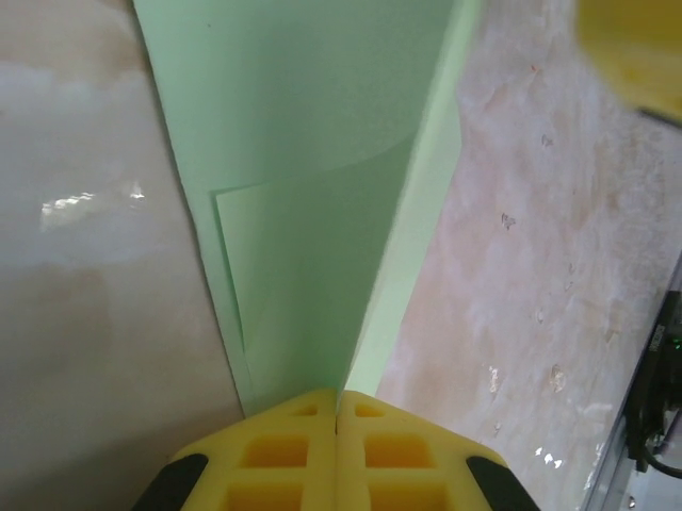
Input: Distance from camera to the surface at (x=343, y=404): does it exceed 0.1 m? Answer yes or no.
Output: no
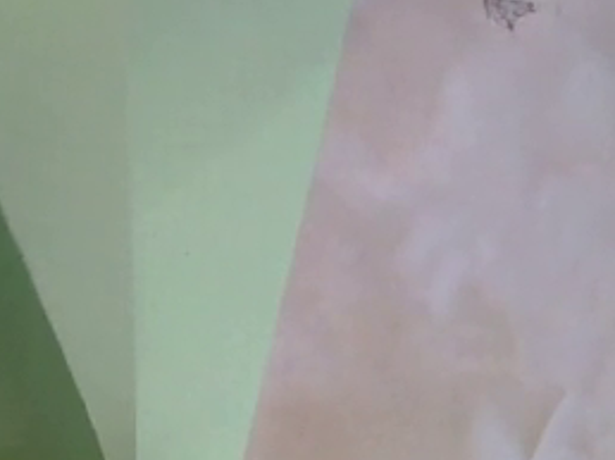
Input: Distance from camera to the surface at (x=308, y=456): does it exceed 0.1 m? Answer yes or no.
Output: yes
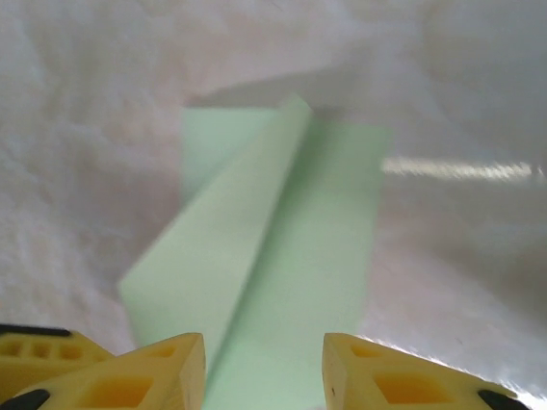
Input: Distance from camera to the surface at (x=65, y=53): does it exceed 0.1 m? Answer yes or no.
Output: yes
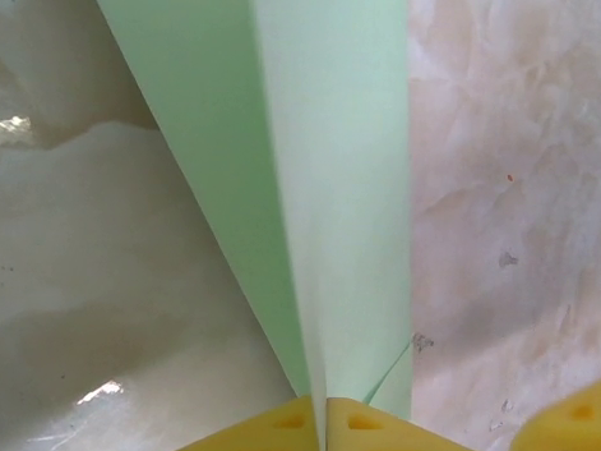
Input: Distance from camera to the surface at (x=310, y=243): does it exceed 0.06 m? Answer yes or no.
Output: yes
